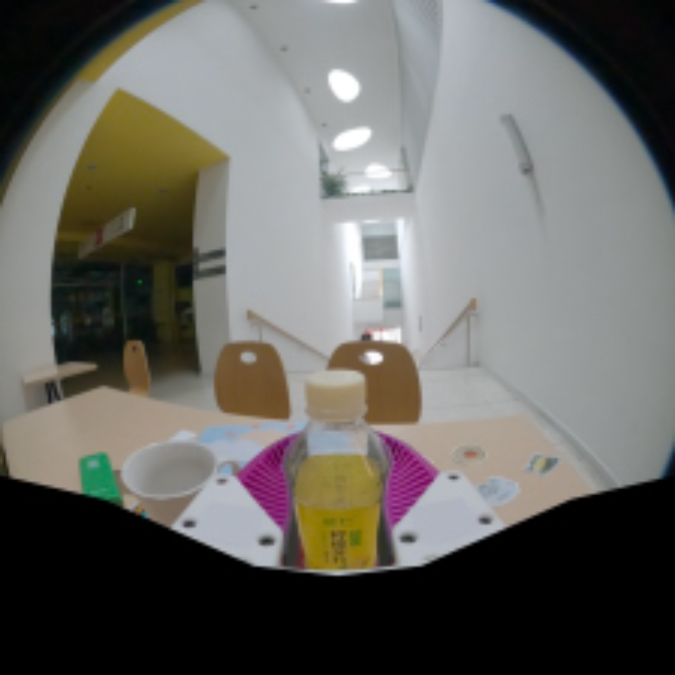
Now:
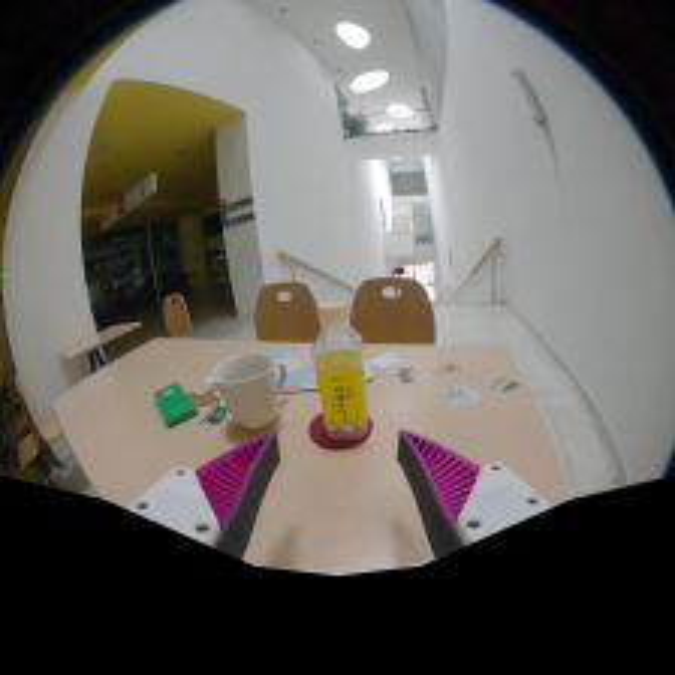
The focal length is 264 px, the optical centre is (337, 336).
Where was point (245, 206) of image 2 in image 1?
[218, 258]
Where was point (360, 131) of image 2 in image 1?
[337, 191]
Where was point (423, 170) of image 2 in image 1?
[395, 234]
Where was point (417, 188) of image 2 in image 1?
[388, 252]
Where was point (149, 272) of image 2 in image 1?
[119, 314]
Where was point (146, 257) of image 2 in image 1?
[117, 298]
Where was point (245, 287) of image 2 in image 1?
[210, 344]
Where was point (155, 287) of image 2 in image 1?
[124, 331]
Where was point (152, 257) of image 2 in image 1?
[123, 299]
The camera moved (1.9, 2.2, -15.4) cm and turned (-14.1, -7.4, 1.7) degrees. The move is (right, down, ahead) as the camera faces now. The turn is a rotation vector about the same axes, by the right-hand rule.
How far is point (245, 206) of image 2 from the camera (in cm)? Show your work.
In image 1: (218, 258)
Lens distortion: too large to triangulate
Depth by eye ≈ 324.3 cm
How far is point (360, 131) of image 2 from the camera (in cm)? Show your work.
In image 1: (337, 191)
Lens distortion: too large to triangulate
Depth by eye ≈ 532.1 cm
